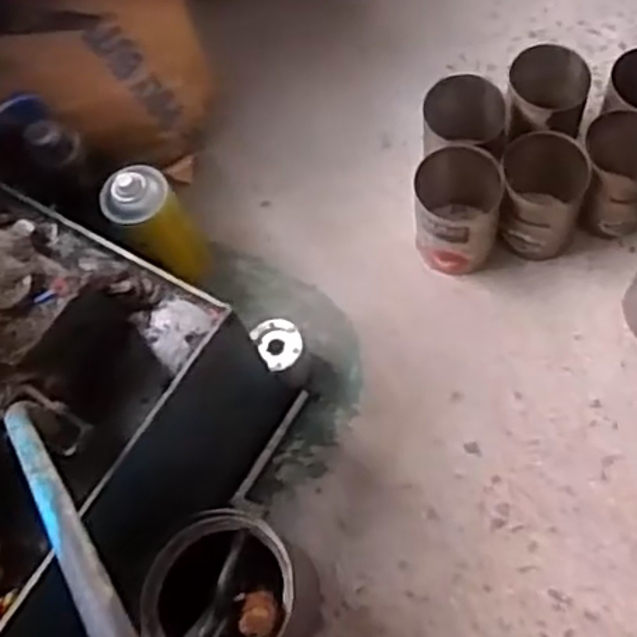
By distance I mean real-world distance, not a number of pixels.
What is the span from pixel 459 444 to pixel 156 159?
1.514 ft

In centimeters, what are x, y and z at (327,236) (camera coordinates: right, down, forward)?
(1.4, -9.7, 94.2)

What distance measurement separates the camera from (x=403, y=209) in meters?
0.929

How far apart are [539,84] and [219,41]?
1.421 ft

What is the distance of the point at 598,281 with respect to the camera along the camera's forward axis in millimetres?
868

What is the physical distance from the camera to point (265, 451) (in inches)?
33.83

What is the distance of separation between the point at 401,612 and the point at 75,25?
660 mm

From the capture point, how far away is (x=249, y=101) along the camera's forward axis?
3.385ft

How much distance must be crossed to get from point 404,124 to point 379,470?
1.362ft

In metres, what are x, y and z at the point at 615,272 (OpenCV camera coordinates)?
(0.331, -0.050, 0.870)

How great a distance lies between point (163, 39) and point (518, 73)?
40.2 centimetres

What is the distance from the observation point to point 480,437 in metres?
0.846

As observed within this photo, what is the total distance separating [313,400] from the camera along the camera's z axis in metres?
0.881

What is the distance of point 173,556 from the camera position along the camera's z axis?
2.287 feet

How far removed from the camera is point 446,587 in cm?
79.6

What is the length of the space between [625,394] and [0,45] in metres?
0.728

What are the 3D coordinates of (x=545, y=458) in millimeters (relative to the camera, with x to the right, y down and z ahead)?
(233, 140, 830)

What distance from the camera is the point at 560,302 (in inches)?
34.25
